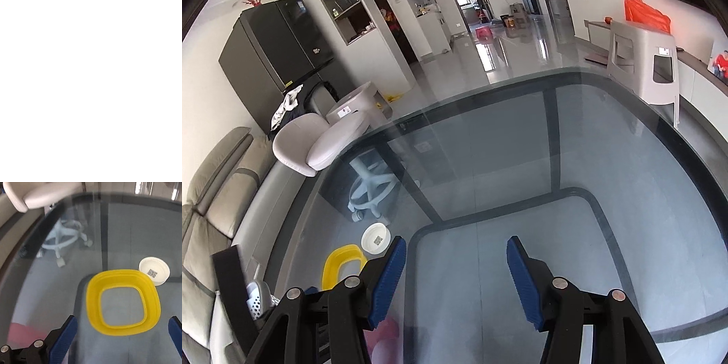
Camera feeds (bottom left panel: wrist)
How far back from the lens is the white swivel chair @ x=37, y=191?
Options: 49 inches | 104 inches | 23 inches | 225 inches

23 inches

what depth is the spot at x=145, y=249 at
Options: 4 inches | 1 inch | 2 inches | 8 inches

8 inches

Tell me whether the spot at x=113, y=187 is closer to the camera than the white round lid @ x=154, y=270.
Options: Yes | No

No

The spot at x=126, y=194 — depth?
Options: 7 inches | 14 inches | 4 inches | 26 inches

14 inches

Depth of the spot at x=141, y=257 from the viewer?
Options: 16 inches | 8 inches | 2 inches | 4 inches

8 inches

